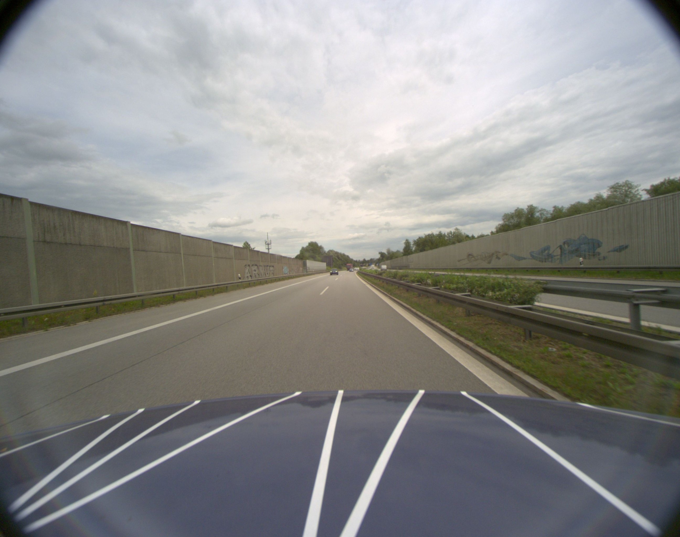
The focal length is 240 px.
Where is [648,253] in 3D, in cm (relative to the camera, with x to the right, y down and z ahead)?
(1802, -102, 1402)

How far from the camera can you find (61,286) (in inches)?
360

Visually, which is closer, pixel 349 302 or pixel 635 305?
pixel 635 305

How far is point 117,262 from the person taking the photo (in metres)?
11.5

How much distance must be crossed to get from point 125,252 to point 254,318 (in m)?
9.06

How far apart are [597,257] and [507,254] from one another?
396 inches

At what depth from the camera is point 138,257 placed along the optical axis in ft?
41.8

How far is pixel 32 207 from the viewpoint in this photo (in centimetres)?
843

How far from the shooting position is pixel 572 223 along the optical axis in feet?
61.2

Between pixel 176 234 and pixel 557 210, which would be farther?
pixel 557 210

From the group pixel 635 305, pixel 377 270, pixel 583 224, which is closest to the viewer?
pixel 635 305

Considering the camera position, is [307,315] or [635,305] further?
[307,315]

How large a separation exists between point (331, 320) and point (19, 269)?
10.5 metres

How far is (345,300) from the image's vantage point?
12173mm

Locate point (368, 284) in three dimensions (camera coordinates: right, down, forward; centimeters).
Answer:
(255, 124, 2259)

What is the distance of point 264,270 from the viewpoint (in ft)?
109

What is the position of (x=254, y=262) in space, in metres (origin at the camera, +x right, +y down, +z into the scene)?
(-10.79, -1.07, 29.75)

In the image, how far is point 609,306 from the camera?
407 centimetres

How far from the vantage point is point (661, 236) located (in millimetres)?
13319

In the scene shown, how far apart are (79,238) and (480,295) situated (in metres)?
15.0

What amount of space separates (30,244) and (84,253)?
67.4 inches

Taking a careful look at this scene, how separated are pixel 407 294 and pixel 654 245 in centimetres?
1501

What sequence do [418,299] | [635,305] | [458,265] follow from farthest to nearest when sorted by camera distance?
[458,265]
[418,299]
[635,305]
